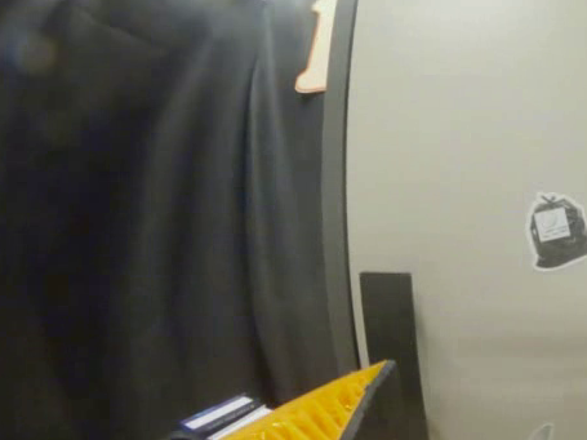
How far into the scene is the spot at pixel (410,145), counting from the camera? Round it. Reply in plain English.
It's about 25 cm away.
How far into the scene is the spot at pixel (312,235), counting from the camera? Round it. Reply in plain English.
It's about 90 cm away.
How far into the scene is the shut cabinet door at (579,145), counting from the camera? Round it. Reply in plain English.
It's about 19 cm away.
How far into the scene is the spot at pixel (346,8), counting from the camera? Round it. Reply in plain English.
It's about 27 cm away.
